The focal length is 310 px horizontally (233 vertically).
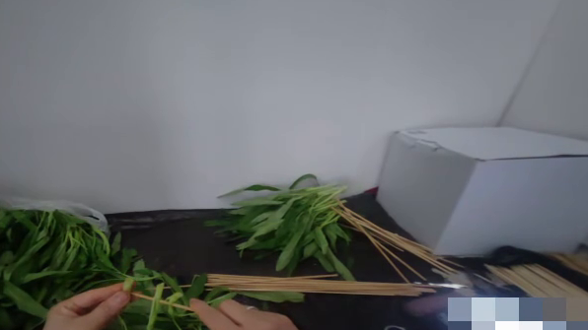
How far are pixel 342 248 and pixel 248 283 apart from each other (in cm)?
19.8

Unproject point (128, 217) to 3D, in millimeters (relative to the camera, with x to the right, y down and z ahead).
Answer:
(-376, 155, 635)

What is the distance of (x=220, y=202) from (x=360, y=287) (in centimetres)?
38.4

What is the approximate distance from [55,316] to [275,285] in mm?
296

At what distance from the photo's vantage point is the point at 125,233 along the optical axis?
1.899 feet

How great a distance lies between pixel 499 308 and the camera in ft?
1.314

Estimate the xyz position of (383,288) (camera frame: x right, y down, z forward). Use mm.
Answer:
(124, 231, 456)

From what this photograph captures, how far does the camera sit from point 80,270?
0.404 metres

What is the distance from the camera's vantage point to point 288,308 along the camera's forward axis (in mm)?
398

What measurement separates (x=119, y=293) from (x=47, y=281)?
0.737 ft

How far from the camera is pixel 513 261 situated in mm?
552

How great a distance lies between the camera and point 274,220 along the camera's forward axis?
597 mm

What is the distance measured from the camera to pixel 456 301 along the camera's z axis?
43.3 centimetres

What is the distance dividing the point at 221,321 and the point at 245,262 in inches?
9.91

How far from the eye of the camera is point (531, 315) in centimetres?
38.1

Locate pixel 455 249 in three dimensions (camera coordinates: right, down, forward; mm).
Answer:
(245, 182, 563)

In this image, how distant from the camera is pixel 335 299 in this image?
0.428 meters
